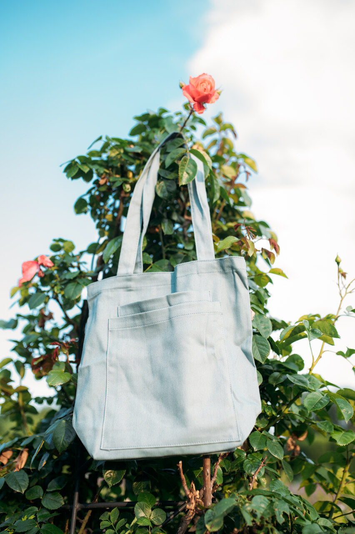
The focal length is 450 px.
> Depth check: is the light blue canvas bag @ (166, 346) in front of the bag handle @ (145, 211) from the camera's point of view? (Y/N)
Y.
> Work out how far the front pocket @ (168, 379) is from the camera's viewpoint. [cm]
78.5 cm.
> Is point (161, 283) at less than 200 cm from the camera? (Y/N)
Y.
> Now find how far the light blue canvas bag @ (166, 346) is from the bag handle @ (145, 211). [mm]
332 mm.
